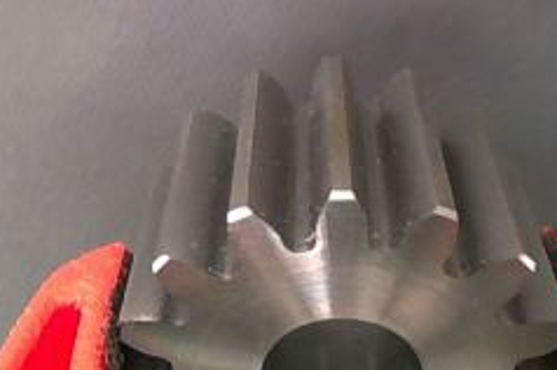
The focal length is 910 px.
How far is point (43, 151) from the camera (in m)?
0.142
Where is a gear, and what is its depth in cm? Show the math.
Pixel: (333, 354)
Edges: (129, 292), (555, 292)
Size in the image = 555 - 129 = 426 px
Real size ≈ 3.8 cm
Distance = focal length * real size / size in the image = 910 * 3.8 / 426 = 8.1 cm
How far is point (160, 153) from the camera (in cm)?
14.0
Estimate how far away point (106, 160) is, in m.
0.141
